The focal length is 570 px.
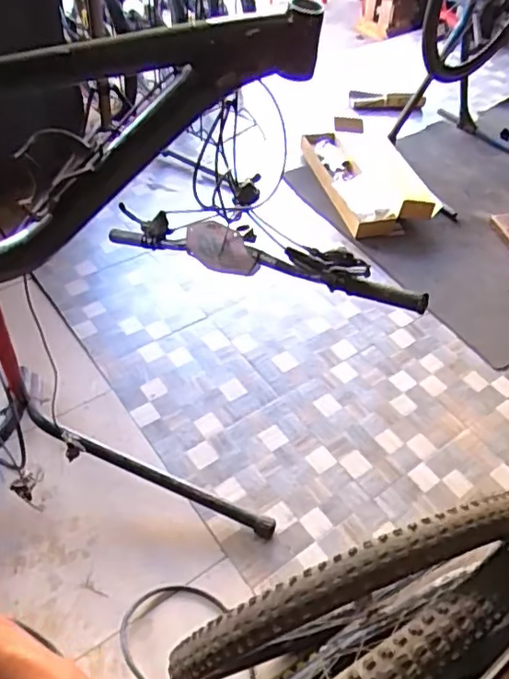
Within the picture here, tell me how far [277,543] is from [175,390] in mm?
531

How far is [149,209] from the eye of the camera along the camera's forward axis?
7.448 feet

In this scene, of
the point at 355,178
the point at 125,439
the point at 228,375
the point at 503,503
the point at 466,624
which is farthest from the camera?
the point at 355,178

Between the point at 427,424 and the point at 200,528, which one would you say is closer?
the point at 200,528

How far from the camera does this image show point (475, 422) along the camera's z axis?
171.5 centimetres

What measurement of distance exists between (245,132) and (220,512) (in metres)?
1.77

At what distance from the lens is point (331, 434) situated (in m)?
1.66

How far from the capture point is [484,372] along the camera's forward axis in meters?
1.82

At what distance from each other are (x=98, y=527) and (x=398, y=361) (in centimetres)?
101.4

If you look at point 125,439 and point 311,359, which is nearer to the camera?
point 125,439

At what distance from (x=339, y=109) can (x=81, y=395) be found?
1809mm

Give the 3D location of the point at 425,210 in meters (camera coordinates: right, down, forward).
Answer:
(0.631, -0.477, 2.103)

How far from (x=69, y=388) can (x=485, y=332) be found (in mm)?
1350

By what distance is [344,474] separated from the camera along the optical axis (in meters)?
1.57

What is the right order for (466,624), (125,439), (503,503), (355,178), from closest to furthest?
(466,624) → (503,503) → (125,439) → (355,178)

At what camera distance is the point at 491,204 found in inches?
90.73

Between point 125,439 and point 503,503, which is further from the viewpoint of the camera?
point 125,439

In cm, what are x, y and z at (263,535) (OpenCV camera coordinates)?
(2.3, 48.6, 143.6)

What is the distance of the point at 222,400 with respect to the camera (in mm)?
1698

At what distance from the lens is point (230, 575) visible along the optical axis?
54.41 inches

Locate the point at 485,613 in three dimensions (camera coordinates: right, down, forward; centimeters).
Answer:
(28.9, 34.3, 72.1)

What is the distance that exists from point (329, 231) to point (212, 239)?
1.37 m

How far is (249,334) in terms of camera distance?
1.88 metres
